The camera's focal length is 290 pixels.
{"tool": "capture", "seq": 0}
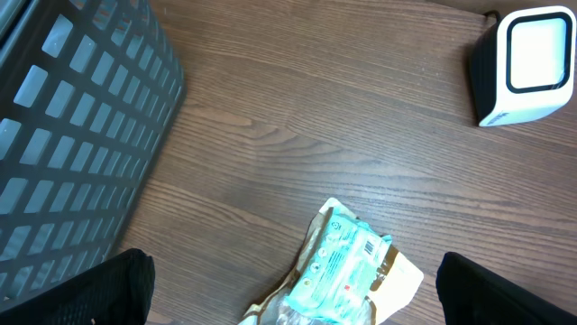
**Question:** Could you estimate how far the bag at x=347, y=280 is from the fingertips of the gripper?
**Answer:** 267 mm.

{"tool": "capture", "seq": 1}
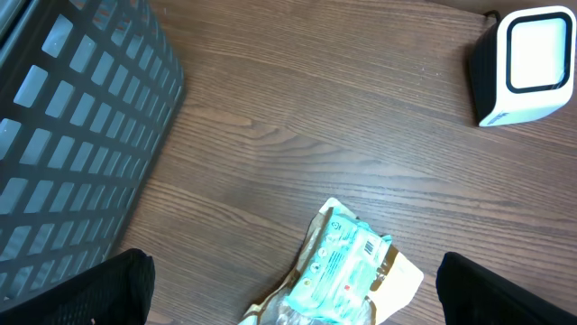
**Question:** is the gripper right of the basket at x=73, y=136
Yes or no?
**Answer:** Yes.

